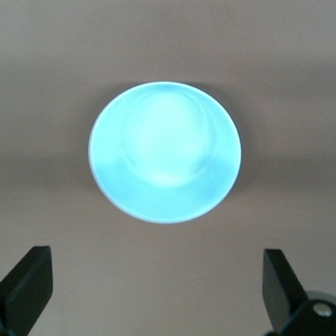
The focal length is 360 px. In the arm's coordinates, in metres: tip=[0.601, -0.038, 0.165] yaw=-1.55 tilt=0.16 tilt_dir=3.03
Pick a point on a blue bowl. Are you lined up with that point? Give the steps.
Blue bowl: pixel (164, 150)
Where the gripper would land: (173, 142)
Gap right in the picture ≈ -0.008 m
Gap up in the picture ≈ -0.008 m
Picture right, in the arm's axes = (cos(yaw), sin(yaw)) = (cos(-1.55), sin(-1.55)) = (0.021, -1.000)
Picture up, in the arm's axes = (-sin(yaw), cos(yaw)) = (1.000, 0.021)
Move = gap right · picture right + gap up · picture up = -0.008 · (0.021, -1.000) + (-0.008) · (1.000, 0.021) = (-0.008, 0.008) m
Target = tip + move = (0.601, -0.038) + (-0.008, 0.008) = (0.593, -0.030) m
Distance to move = √((-0.008)² + 0.008²) = 0.011 m
Lined up (within 0.02 m)? 0.011 < 0.02, so yes
